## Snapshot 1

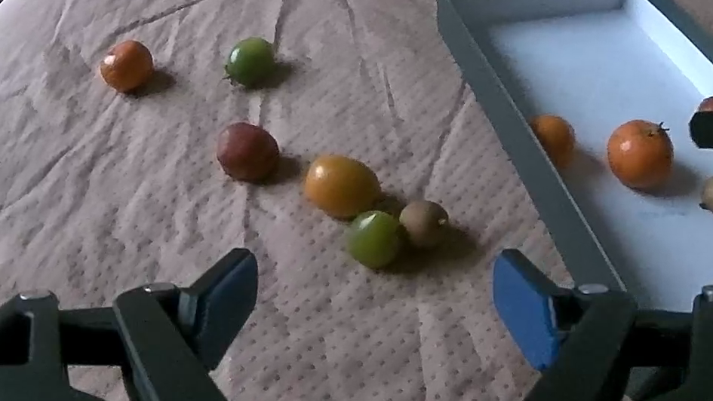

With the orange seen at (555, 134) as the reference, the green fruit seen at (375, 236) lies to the left in the picture.
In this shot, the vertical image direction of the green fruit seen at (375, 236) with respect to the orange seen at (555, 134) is down.
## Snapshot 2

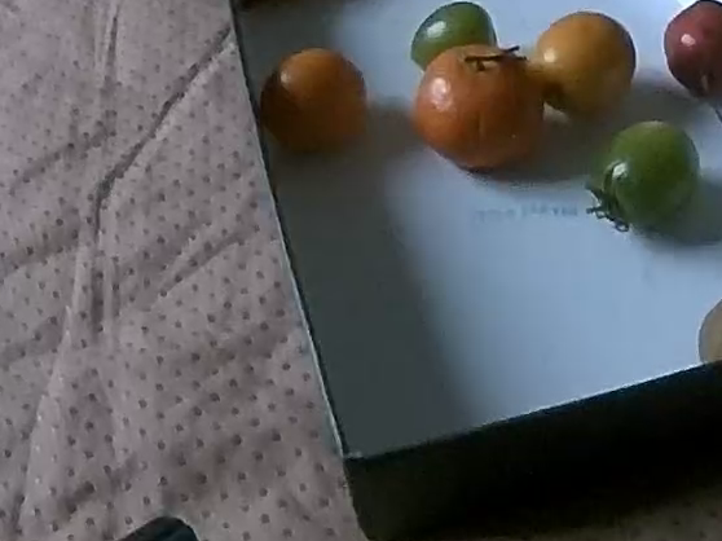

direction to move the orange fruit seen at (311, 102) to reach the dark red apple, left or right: right
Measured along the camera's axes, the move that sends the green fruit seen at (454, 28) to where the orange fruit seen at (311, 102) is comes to 4.4 cm to the left, 3.0 cm down and 2.3 cm back.
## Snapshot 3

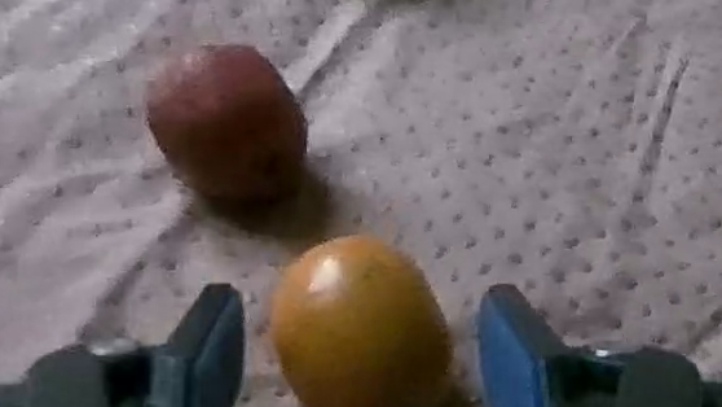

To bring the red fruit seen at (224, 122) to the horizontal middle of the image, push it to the right.
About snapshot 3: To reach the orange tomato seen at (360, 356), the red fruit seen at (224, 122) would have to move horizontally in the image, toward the right.
